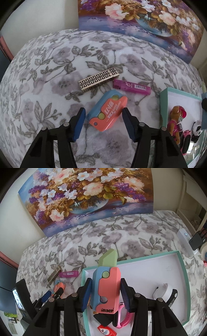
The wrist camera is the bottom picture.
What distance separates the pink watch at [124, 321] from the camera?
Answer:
139 mm
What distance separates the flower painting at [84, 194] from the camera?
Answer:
223 mm
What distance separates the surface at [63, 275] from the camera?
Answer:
242 mm
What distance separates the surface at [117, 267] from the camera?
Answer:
115 mm
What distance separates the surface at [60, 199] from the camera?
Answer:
222 mm
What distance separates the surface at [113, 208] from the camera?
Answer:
285 mm
